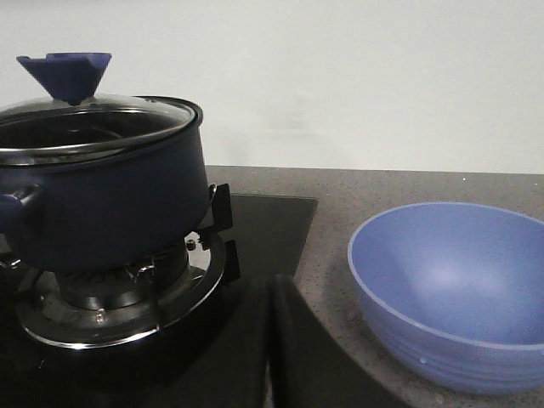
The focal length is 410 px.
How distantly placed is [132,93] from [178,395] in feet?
1.957

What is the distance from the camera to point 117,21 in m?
0.563

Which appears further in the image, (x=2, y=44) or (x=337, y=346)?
(x=2, y=44)

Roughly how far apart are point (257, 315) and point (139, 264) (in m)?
0.236

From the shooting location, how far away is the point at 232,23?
1.773 feet

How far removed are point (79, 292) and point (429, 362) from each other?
0.850 feet

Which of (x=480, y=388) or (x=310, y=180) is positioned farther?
(x=310, y=180)

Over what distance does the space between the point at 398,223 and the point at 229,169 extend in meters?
0.342

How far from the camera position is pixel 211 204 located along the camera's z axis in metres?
0.403

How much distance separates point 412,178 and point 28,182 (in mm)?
433

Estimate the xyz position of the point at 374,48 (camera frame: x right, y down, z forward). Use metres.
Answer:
(0.124, -0.183, 0.524)

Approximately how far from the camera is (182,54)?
0.567 meters

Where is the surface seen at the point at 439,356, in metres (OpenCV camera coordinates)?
(0.081, 0.080, 0.208)

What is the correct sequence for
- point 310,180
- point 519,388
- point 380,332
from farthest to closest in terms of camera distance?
point 310,180 → point 380,332 → point 519,388

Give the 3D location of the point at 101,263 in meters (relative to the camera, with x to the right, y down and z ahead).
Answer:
(-0.119, 0.047, 0.287)

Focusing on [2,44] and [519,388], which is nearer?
[519,388]

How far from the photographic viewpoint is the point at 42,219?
268 millimetres

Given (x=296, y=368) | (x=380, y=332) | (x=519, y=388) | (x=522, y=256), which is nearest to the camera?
(x=296, y=368)

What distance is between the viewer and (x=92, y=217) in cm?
27.2

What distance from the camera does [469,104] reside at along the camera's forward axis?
535 mm

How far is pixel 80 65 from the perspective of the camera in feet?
0.943

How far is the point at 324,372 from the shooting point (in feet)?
0.229
